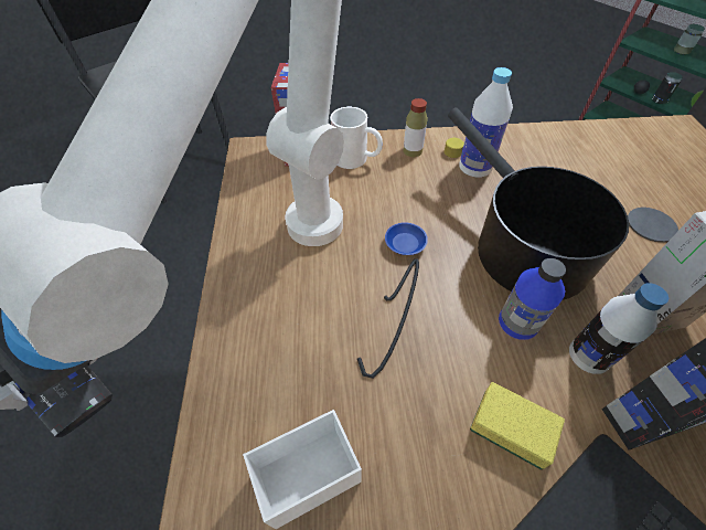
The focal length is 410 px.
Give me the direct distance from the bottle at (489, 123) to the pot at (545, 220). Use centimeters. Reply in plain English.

That's roughly 20.9 centimeters.

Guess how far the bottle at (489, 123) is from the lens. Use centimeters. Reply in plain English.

I'd say 75.0 centimeters.

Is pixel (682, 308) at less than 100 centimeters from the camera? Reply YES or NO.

YES

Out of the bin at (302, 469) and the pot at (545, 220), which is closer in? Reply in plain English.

The nearer one is the bin.

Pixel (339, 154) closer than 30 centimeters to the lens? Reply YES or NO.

NO

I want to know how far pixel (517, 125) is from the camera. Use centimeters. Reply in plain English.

I'd estimate 95.7 centimeters.

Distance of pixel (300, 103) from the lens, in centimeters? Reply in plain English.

Roughly 55.4 centimeters.

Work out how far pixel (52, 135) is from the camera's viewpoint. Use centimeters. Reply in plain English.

I'd say 223.1 centimeters.

